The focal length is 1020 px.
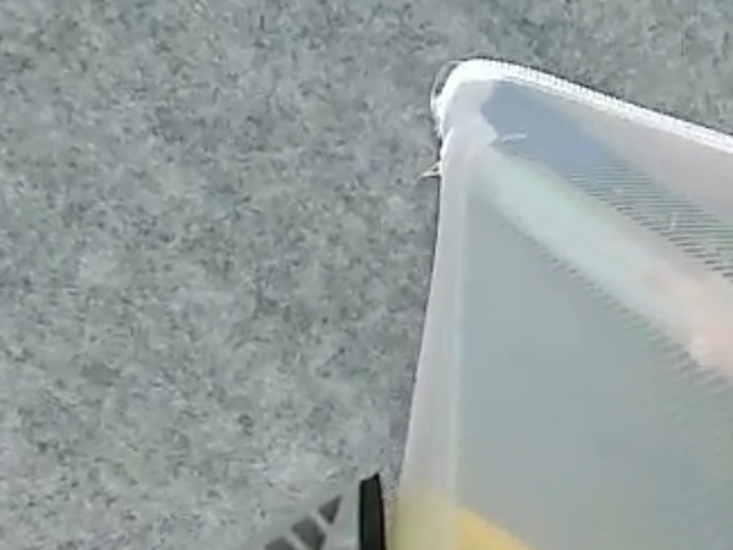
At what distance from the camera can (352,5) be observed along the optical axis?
0.249 metres

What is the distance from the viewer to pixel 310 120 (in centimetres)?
25.2

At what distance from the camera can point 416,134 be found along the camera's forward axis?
0.831 feet

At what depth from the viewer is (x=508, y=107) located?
0.768 feet

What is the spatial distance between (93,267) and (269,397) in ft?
0.173

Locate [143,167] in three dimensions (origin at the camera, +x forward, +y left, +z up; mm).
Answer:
(251, 53, 25)

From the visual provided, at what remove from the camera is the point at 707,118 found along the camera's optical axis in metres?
0.248

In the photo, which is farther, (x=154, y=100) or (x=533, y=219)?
(x=154, y=100)

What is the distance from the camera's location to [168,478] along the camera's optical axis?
0.850 ft

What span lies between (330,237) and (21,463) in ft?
0.310

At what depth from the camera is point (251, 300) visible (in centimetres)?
25.5

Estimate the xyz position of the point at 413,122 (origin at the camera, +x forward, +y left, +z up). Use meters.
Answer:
(0.253, -0.012, 0.037)

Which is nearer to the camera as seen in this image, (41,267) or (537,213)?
(537,213)

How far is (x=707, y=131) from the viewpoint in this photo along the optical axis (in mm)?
235

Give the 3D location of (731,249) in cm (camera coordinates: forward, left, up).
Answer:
(18.6, -6.7, 0.5)

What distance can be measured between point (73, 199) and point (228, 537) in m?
0.092

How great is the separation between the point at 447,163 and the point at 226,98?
2.21 inches

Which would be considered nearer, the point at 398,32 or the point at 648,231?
the point at 648,231

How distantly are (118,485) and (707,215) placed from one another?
158mm

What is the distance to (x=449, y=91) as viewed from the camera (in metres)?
0.252

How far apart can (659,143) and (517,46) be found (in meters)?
0.055
